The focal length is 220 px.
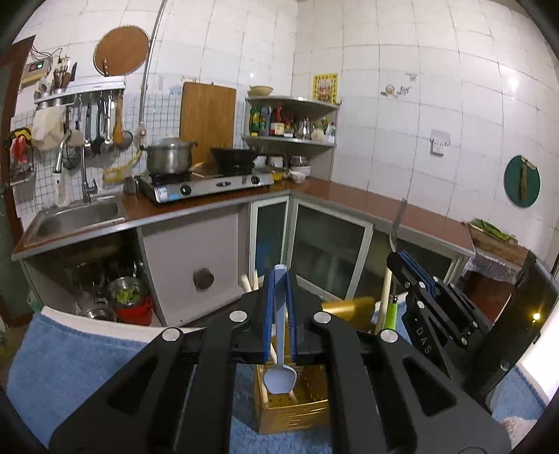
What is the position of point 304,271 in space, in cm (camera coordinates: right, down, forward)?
(17.0, 32.8, 142.1)

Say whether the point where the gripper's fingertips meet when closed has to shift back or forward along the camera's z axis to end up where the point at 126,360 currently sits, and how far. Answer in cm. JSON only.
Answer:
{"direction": "forward", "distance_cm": 8.8}

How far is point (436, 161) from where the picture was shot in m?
1.123

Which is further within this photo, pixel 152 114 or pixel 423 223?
pixel 152 114

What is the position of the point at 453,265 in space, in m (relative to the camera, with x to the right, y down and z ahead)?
(0.791, 0.197, 0.732)

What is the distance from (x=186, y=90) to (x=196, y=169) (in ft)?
1.776

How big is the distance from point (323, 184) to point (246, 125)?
760 millimetres

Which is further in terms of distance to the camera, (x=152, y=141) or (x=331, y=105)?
(x=331, y=105)

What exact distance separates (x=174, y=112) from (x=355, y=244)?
4.404 ft

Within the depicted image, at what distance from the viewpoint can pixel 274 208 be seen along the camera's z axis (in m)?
1.261

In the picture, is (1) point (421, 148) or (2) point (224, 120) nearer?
(1) point (421, 148)

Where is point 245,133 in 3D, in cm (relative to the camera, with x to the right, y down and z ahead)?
(-26.8, -70.3, 159.0)

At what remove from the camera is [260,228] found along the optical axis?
1228 millimetres

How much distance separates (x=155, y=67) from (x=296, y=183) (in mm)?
1250

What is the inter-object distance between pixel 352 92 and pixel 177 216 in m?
1.521

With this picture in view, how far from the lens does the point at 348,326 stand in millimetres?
73

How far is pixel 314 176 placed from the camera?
1.827m

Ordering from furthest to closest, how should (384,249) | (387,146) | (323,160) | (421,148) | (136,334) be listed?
(323,160), (387,146), (421,148), (384,249), (136,334)

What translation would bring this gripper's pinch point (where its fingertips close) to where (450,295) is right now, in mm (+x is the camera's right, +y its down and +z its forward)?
(150, 30, 7)

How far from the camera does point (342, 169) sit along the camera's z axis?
5.379 ft

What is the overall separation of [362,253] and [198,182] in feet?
2.891

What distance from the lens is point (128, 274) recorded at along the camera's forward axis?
97.0cm

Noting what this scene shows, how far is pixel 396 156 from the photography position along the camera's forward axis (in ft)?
4.328

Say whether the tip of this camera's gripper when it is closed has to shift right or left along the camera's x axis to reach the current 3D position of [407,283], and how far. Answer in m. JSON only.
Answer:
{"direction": "right", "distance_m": 0.106}

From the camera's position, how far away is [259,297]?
94 mm

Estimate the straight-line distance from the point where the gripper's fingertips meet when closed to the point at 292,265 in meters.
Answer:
1.373

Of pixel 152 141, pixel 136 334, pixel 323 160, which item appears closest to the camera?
pixel 136 334
